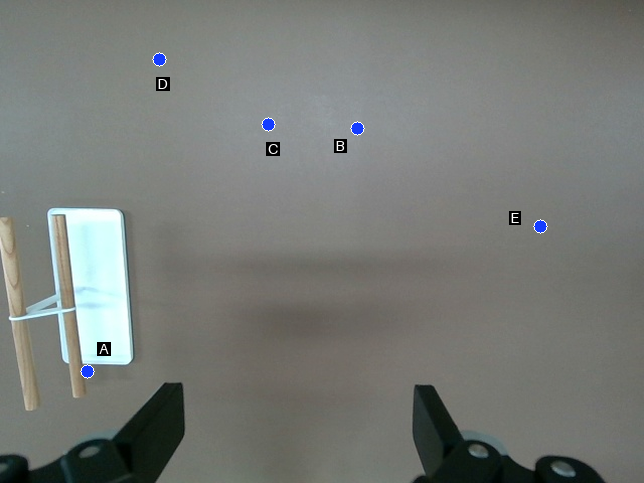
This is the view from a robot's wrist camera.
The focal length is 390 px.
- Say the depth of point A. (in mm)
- 605 mm
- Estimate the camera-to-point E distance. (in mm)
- 563 mm
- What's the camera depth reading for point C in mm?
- 540 mm
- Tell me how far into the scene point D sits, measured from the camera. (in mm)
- 526 mm
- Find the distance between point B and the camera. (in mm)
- 541 mm
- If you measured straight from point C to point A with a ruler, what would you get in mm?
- 473 mm
